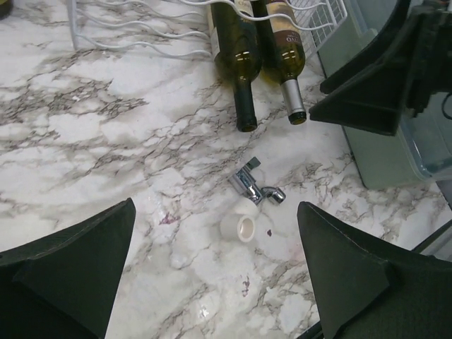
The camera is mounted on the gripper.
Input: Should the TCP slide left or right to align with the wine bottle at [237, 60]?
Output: right
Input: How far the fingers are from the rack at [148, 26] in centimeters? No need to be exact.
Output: 40
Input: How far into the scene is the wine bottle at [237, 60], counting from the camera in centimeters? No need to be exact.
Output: 41
